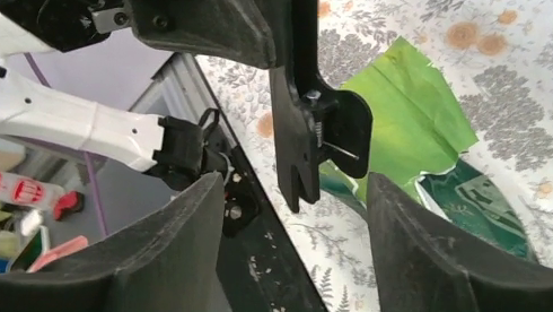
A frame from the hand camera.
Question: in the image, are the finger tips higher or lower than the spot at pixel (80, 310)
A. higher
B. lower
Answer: A

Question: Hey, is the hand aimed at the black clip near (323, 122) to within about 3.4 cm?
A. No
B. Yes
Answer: B

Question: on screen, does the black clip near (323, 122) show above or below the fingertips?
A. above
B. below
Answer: A

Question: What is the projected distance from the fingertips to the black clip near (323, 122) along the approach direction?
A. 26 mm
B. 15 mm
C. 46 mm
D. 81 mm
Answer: B

